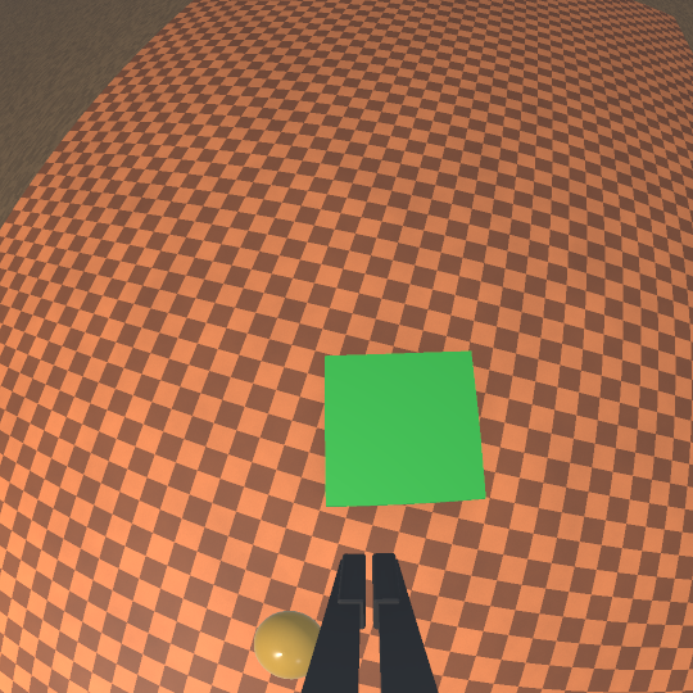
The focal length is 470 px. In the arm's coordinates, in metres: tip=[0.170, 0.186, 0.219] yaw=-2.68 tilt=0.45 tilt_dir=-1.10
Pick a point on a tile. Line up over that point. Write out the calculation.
Tile: at (402, 429)
Spot straight below the gripper: (369, 550)
Offset right in the image ≈ 0.020 m
Offset up in the image ≈ 0.073 m
Image right, in the arm's axes = (cos(yaw), sin(yaw)) = (cos(-2.68), sin(-2.68)) = (-0.895, -0.445)
Image up, in the arm's axes = (-sin(yaw), cos(yaw)) = (0.445, -0.895)
Move = offset right × image right + offset up × image up = 0.020 × (-0.895, -0.445) + 0.073 × (0.445, -0.895) = (0.015, -0.074) m
Goal = tip + move = (0.170, 0.186) + (0.015, -0.074) = (0.185, 0.112) m
Length of the move = √(0.015² + (-0.074)²) = 0.076 m
Lined up to begin with (within 0.02 m)? 0.076 ≥ 0.02, so no
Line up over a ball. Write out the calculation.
Ball: at (286, 643)
Spot straight below the gripper: (369, 550)
Offset right in the image ≈ -0.041 m
Offset up in the image ≈ -0.049 m
Image right, in the arm's axes = (cos(yaw), sin(yaw)) = (cos(-2.68), sin(-2.68)) = (-0.895, -0.445)
Image up, in the arm's axes = (-sin(yaw), cos(yaw)) = (0.445, -0.895)
Move = offset right × image right + offset up × image up = -0.041 × (-0.895, -0.445) + (-0.049) × (0.445, -0.895) = (0.015, 0.062) m
Goal = tip + move = (0.170, 0.186) + (0.015, 0.062) = (0.185, 0.248) m
Length of the move = √(0.015² + 0.062²) = 0.064 m
Lined up to begin with (within 0.02 m)? 0.064 ≥ 0.02, so no
